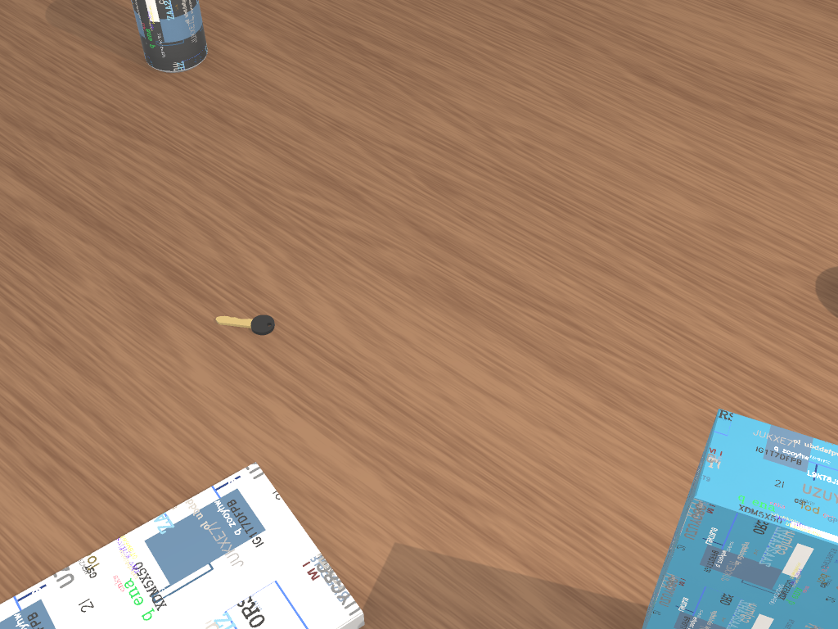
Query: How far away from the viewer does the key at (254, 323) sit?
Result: 33.2 in
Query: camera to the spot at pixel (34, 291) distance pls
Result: 34.5 in
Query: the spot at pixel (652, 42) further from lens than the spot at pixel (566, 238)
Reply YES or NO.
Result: YES
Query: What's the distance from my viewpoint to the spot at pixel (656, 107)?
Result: 40.9 in
